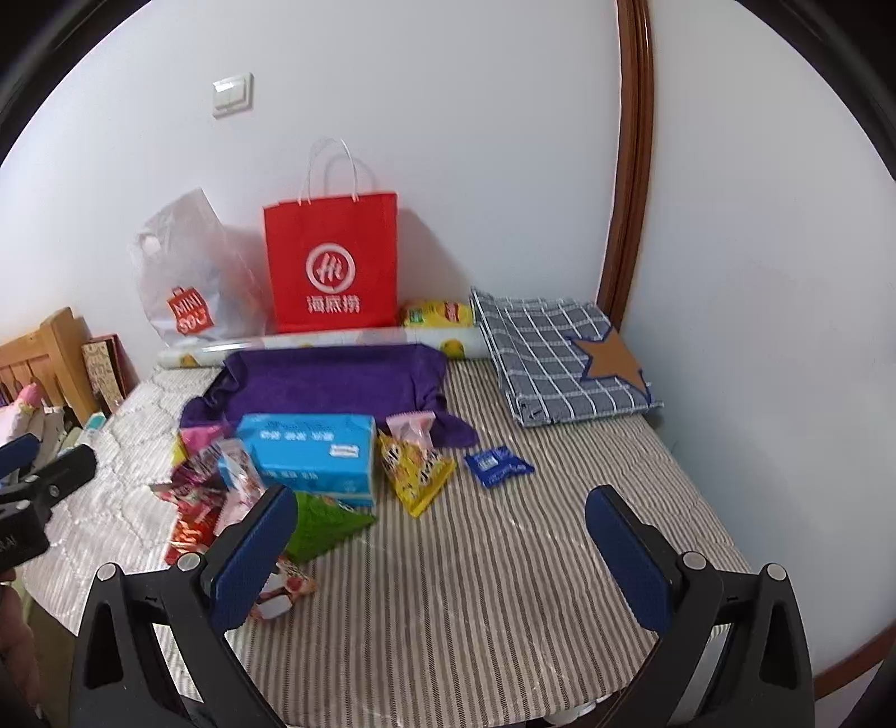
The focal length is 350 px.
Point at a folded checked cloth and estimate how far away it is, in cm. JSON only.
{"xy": [560, 353], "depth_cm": 55.3}
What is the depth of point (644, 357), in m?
0.62
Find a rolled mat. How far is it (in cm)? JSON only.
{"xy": [336, 339], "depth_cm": 55.3}
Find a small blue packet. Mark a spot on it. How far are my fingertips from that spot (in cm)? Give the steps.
Where the fingertips would meet: at (445, 484), depth: about 12.9 cm
Small blue packet: at (497, 465), depth: about 36.9 cm
Forward = object depth - fingertip depth = 36.9 - 12.9 = 24.0 cm
Right of the fingertips: about 5.9 cm
Down from the fingertips: about 4.7 cm
Distance = sqrt(forward^2 + right^2 + down^2) = sqrt(24.0^2 + 5.9^2 + 4.7^2) = 25.2 cm
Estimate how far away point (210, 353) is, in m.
0.52
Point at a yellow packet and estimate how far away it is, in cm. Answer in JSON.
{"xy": [437, 314], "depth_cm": 65.5}
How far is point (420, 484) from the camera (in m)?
0.33
